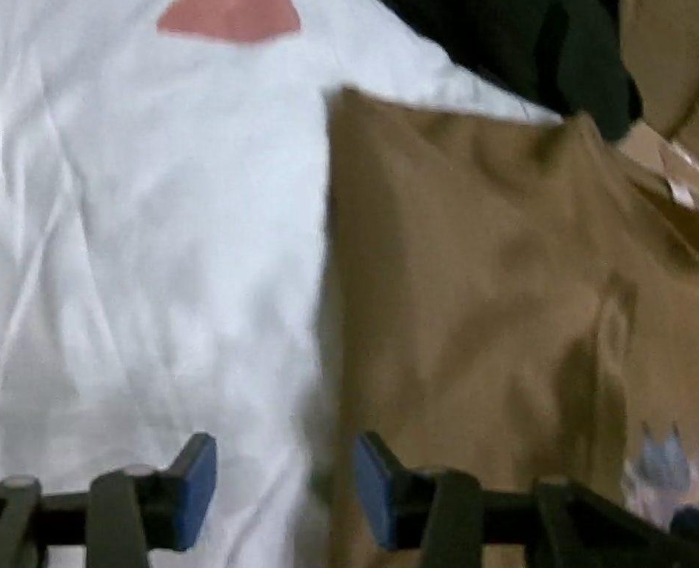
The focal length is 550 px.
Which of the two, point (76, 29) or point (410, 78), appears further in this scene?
point (410, 78)

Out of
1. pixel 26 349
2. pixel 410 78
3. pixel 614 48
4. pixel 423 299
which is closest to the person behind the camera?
pixel 26 349

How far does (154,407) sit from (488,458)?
5.42 inches

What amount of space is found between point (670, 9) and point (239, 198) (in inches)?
16.91

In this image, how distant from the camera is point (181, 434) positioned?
194 mm

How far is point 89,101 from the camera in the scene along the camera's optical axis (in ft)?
0.688

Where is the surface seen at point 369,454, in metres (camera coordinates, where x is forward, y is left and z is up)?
(0.127, -0.005, -0.041)

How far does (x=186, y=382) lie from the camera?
203 mm

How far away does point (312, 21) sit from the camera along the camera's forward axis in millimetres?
270

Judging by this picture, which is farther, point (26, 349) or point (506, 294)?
point (506, 294)

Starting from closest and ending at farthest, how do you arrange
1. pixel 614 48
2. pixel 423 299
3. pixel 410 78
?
1. pixel 423 299
2. pixel 410 78
3. pixel 614 48

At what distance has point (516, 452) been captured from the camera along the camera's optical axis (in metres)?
0.223

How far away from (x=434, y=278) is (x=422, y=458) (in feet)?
0.265

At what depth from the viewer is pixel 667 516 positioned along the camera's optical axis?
0.238 meters

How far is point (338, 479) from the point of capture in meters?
0.196

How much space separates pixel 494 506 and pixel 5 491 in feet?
0.306

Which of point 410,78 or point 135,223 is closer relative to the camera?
point 135,223

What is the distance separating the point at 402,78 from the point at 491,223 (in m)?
0.102

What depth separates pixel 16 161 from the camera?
20.0cm

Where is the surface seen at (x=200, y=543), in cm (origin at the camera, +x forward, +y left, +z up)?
(17.6, 5.2, -9.3)

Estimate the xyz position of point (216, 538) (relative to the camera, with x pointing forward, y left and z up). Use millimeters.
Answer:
(179, 47, -92)

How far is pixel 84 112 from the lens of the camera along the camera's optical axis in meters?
0.209

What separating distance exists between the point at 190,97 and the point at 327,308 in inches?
4.38
